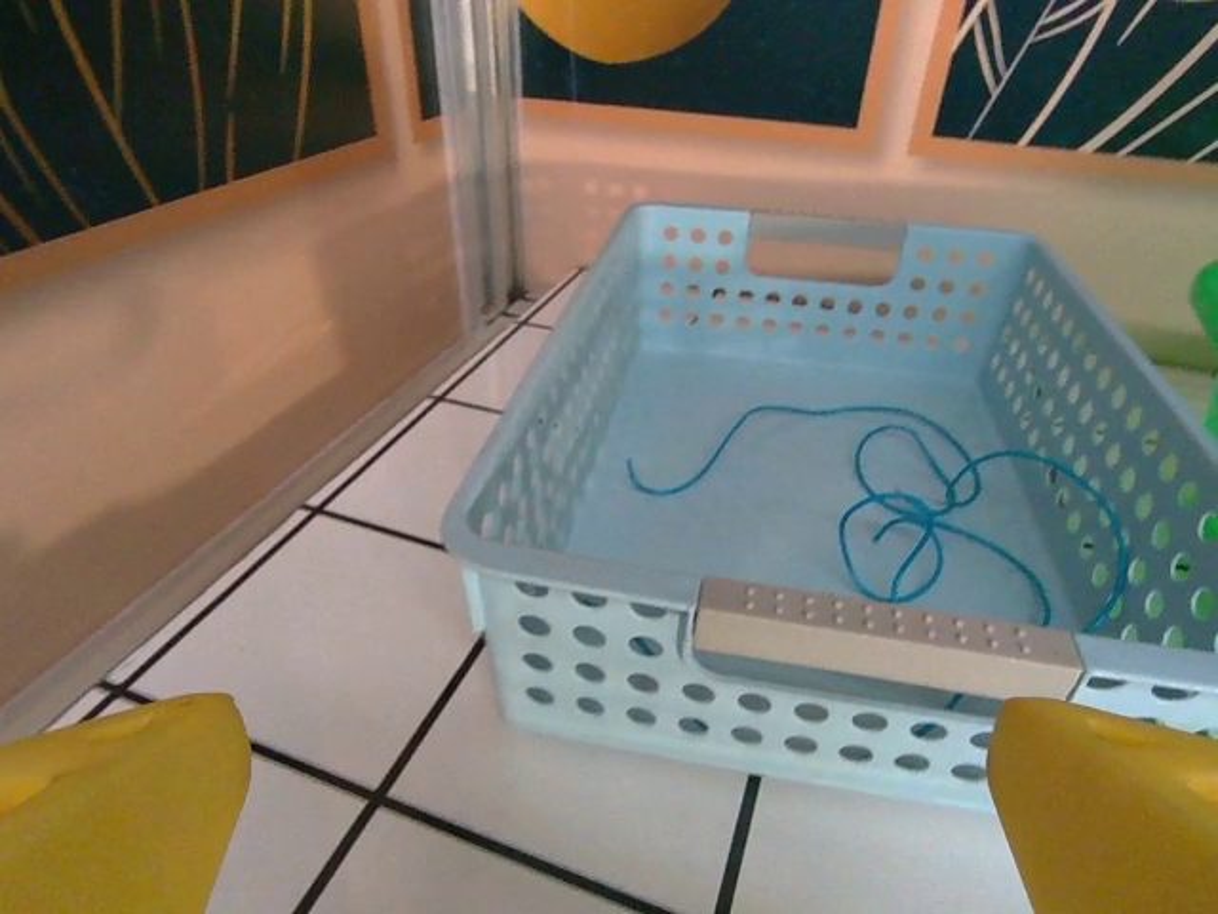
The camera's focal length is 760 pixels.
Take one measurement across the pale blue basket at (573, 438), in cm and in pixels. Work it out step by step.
Actual size ≈ 21.2 cm
Edges: (464, 478), (1199, 537)
Size in pixels = sqrt((1199 - 464)^2 + (537 - 478)^2) = 737 px
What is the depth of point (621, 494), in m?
0.324
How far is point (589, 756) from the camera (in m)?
0.225
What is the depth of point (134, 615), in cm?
28.1
